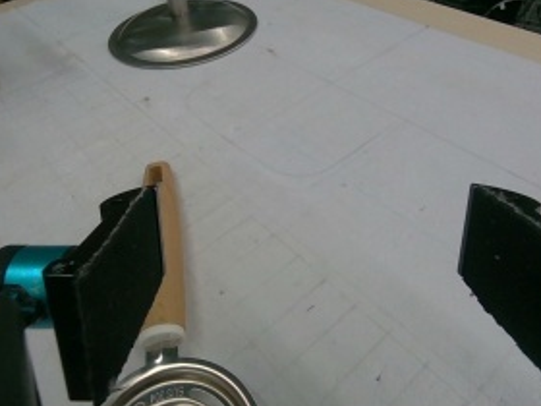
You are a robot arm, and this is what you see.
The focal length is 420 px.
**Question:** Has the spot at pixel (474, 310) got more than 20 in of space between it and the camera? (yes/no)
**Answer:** No.

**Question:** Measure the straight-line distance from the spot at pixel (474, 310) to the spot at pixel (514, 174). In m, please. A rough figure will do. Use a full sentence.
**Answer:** The distance separating the spot at pixel (474, 310) and the spot at pixel (514, 174) is roughly 0.10 m.

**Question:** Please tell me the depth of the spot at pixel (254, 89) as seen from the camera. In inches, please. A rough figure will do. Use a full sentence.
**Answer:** Relative to the camera, the spot at pixel (254, 89) sits at a depth of 13 in.

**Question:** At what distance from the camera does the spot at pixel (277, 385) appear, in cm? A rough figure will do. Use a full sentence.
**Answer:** The distance between the lens and the spot at pixel (277, 385) is 17 cm.

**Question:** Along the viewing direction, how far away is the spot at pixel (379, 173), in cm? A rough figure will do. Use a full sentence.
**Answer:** Along the camera's viewing axis, the spot at pixel (379, 173) is 26 cm out.

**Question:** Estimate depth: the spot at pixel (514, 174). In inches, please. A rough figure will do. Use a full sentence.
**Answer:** In this image, the depth of the spot at pixel (514, 174) is roughly 10 in.

